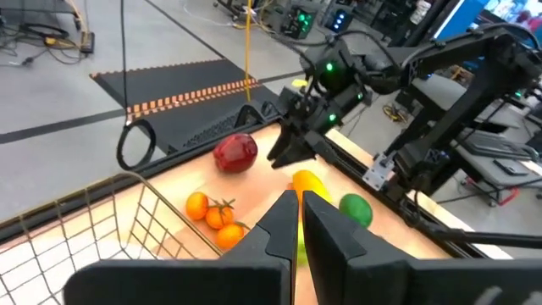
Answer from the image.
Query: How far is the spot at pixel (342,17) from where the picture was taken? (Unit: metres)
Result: 5.723 m.
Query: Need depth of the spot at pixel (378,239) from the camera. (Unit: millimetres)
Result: 66 mm.
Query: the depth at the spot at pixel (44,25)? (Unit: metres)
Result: 2.069 m.
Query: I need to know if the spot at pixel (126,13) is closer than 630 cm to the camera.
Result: Yes.
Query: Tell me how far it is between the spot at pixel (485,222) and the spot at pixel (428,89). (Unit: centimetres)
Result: 209.9 cm.
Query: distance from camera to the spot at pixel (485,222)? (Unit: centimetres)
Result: 258.6 cm.
